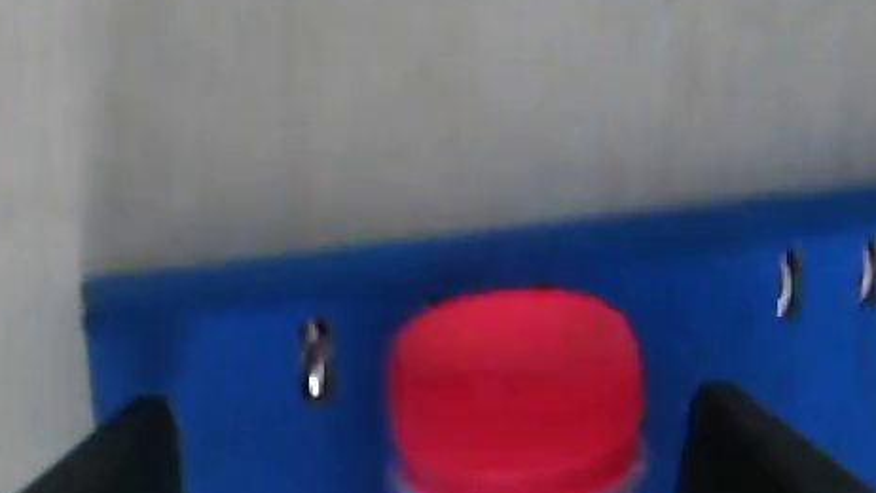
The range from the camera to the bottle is five inches.
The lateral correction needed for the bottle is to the right.
